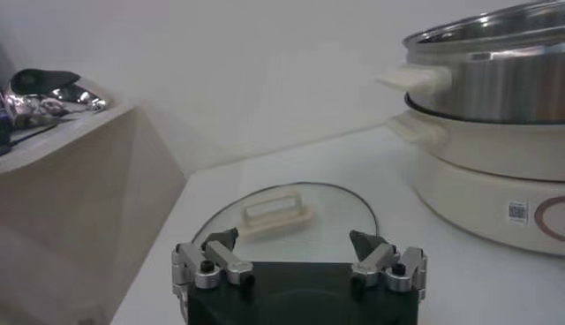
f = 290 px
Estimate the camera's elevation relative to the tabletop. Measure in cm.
27.0 cm
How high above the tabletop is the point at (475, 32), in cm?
19.9 cm
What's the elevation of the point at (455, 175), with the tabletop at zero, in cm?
7.8 cm
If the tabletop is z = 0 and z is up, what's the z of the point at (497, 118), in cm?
15.5 cm
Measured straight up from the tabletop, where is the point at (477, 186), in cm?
7.5 cm
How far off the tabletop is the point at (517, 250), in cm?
0.0 cm
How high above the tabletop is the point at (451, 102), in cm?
16.5 cm
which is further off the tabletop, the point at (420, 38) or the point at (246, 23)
the point at (246, 23)
